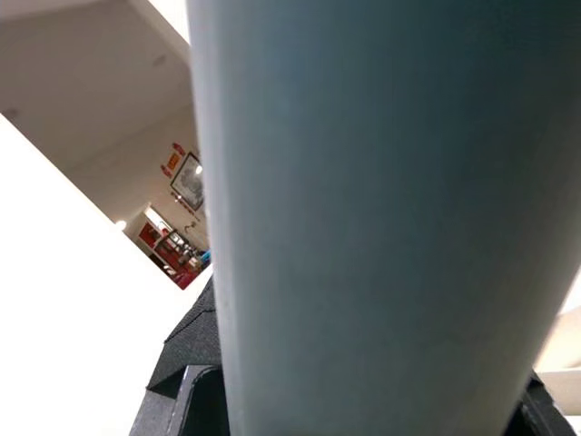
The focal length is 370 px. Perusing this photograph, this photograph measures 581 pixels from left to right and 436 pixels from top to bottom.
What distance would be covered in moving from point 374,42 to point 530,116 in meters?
0.021

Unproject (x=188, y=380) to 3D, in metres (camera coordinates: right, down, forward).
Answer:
(-0.019, 0.031, 0.068)

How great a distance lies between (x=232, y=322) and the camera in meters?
0.061

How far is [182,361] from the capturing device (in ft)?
0.231

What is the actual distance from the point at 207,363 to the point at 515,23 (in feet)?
0.234

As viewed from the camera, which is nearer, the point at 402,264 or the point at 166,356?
the point at 402,264

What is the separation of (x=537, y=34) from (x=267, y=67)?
32mm

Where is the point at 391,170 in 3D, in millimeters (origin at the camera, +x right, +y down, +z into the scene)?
(13, -6, 46)

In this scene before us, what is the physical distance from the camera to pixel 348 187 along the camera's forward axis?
0.047 m

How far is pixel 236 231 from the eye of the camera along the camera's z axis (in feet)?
0.181

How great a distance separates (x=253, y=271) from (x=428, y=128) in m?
0.031

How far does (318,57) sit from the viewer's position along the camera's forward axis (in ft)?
0.147

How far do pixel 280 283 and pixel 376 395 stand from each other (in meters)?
0.024

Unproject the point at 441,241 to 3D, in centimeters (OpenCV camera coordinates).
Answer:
(2.0, 0.3, 4.8)

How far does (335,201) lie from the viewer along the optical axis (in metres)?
0.048

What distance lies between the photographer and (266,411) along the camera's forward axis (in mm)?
63

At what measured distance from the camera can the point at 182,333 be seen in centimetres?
7.6

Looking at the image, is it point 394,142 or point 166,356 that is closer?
point 394,142

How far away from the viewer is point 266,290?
0.179 feet
